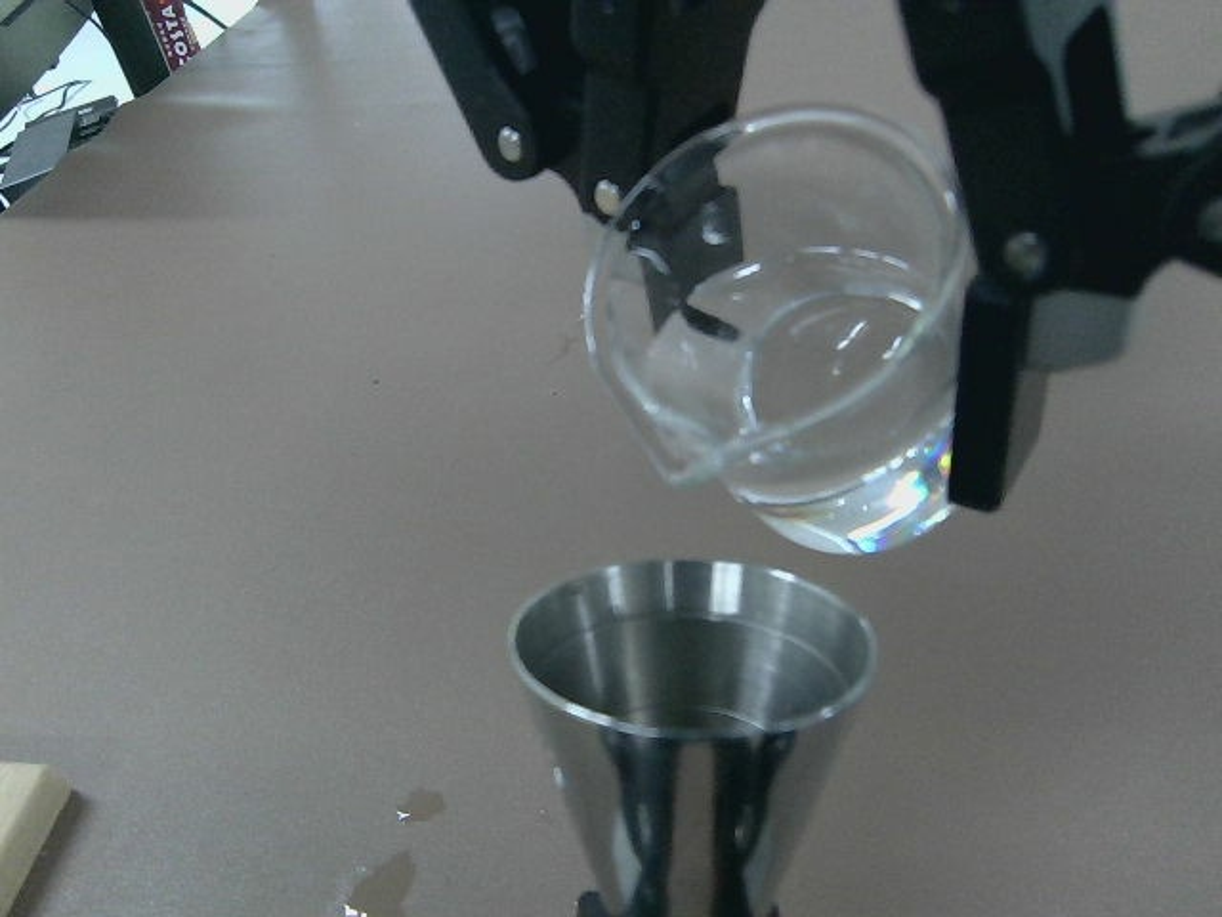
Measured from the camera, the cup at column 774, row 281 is 13.6 cm away.
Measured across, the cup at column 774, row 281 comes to 5.3 cm.
